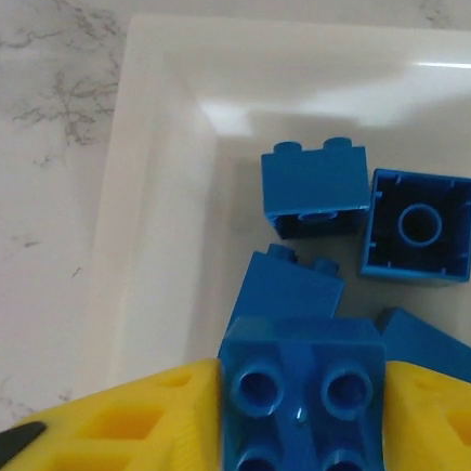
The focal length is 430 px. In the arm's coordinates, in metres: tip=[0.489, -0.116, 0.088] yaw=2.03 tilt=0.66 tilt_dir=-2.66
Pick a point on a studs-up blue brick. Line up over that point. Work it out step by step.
Studs-up blue brick: pixel (302, 408)
Where the gripper would land: (302, 382)
Error right in the image ≈ 0.000 m
Error up in the image ≈ -0.003 m
Image right, in the arm's axes = (cos(yaw), sin(yaw)) = (cos(2.03), sin(2.03)) = (-0.443, 0.896)
Image up, in the arm's axes = (-sin(yaw), cos(yaw)) = (-0.896, -0.443)
Move = error right · image right + error up · image up = 0.000 · (-0.443, 0.896) + (-0.003) · (-0.896, -0.443) = (0.003, 0.001) m
Target = tip + move = (0.489, -0.116) + (0.003, 0.001) = (0.492, -0.115) m
Distance to move = √(0.003² + 0.001²) = 0.003 m
Lined up before moving (within 0.02 m)? 0.003 < 0.02, so yes
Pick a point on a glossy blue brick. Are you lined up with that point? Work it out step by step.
Glossy blue brick: pixel (300, 431)
Where the gripper would land: (302, 382)
Error right in the image ≈ 0.000 m
Error up in the image ≈ -0.008 m
Image right, in the arm's axes = (cos(yaw), sin(yaw)) = (cos(2.03), sin(2.03)) = (-0.443, 0.896)
Image up, in the arm's axes = (-sin(yaw), cos(yaw)) = (-0.896, -0.443)
Move = error right · image right + error up · image up = 0.000 · (-0.443, 0.896) + (-0.008) · (-0.896, -0.443) = (0.007, 0.004) m
Target = tip + move = (0.489, -0.116) + (0.007, 0.004) = (0.496, -0.112) m
Distance to move = √(0.007² + 0.004²) = 0.008 m
Lined up (within 0.02 m)? 0.008 < 0.02, so yes
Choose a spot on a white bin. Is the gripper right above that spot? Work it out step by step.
White bin: pixel (139, 155)
Where the gripper would land: (302, 382)
Error right in the image ≈ -0.041 m
Error up in the image ≈ 0.053 m
Image right, in the arm's axes = (cos(yaw), sin(yaw)) = (cos(2.03), sin(2.03)) = (-0.443, 0.896)
Image up, in the arm's axes = (-sin(yaw), cos(yaw)) = (-0.896, -0.443)
Move = error right · image right + error up · image up = -0.041 · (-0.443, 0.896) + 0.053 · (-0.896, -0.443) = (-0.029, -0.060) m
Target = tip + move = (0.489, -0.116) + (-0.029, -0.060) = (0.460, -0.176) m
Distance to move = √((-0.029)² + (-0.060)²) = 0.067 m
Lined up (within 0.02 m)? 0.067 ≥ 0.02, so no
